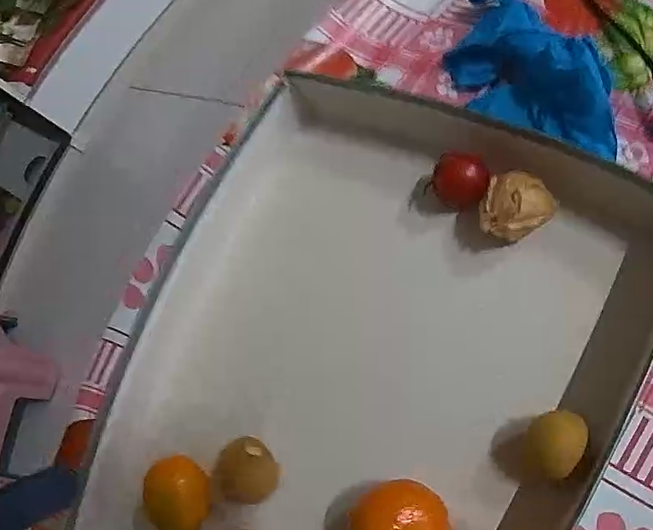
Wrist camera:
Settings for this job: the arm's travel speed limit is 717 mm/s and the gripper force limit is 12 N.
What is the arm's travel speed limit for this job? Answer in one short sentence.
The arm's travel speed limit is 717 mm/s.

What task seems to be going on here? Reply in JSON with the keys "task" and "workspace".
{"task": "picking up or sorting small fruits and vegetables", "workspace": "a shallow open box on a patterned tablecloth"}

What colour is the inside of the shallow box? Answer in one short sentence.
The inside of the box is a greyish off-white.

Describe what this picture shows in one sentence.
A shallow open box on a pink and white patterned cloth holds several small round items, including orange fruits, a red tomato-like one and one in a papery tan husk, with a crumpled blue plastic item lying outside it.

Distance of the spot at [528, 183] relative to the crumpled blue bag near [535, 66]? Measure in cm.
The vector from the crumpled blue bag near [535, 66] to the spot at [528, 183] has a length of 7.1 centimeters.

